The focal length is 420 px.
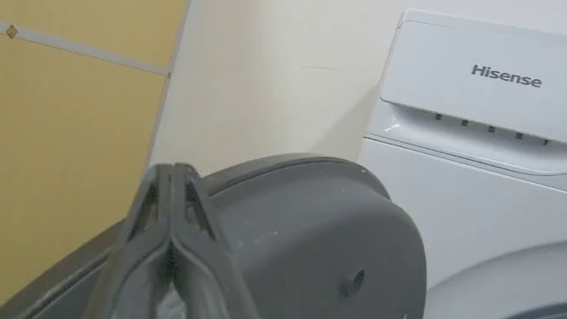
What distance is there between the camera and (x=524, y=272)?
17.22 inches

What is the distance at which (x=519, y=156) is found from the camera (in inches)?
16.72

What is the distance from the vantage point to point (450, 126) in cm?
43.6

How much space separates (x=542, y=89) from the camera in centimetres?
41.1

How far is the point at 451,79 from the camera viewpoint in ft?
1.389

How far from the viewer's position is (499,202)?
0.425m

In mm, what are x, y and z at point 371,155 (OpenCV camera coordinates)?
(84, -4, 450)

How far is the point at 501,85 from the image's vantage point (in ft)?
1.367

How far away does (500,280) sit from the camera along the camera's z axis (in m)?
0.443

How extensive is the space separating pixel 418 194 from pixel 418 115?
7.6 cm

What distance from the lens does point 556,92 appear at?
0.409m

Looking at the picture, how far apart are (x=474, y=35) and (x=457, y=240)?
0.620ft

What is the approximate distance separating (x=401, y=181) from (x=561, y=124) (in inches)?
5.33

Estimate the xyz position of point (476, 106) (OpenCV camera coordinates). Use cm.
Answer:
(16.8, -4.8, 42.0)

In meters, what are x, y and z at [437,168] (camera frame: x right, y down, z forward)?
(0.139, 0.008, 0.434)
